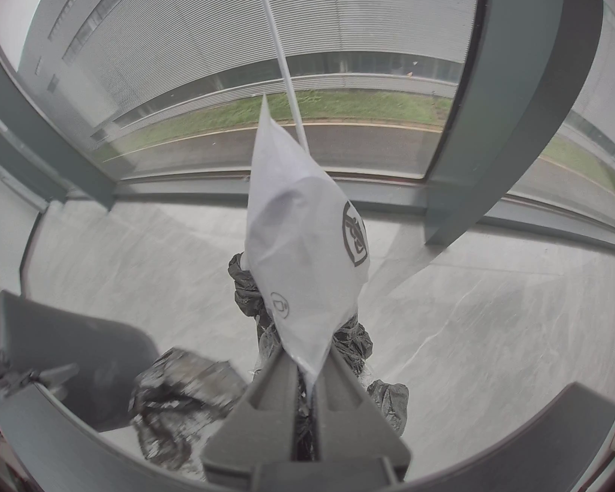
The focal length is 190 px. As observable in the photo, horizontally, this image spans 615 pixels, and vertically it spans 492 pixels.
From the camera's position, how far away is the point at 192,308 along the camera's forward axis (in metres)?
0.460

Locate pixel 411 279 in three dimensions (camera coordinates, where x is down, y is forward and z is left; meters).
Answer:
(0.074, 0.393, -0.225)

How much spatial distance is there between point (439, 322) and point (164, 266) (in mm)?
746

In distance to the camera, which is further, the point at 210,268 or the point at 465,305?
the point at 210,268

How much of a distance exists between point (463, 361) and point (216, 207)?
75.4 cm

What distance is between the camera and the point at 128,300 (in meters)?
0.499

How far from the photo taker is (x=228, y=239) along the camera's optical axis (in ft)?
1.652

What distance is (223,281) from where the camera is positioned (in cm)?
46.7

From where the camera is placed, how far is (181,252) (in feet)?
1.701

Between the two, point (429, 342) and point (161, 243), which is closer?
point (429, 342)

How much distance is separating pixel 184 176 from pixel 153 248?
0.876 feet

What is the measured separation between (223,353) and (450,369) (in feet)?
1.705

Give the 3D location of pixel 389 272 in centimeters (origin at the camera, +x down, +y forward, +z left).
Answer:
(5.8, 40.7, -17.8)

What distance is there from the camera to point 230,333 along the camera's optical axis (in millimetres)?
433

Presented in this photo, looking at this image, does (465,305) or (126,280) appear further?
(126,280)

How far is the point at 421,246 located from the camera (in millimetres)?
408

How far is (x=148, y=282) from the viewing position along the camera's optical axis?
50.7 centimetres

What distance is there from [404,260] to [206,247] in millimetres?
511

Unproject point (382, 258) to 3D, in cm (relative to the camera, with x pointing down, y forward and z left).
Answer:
(3.0, 41.8, -16.7)

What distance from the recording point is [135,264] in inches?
21.33

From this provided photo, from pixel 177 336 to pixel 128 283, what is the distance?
302 mm
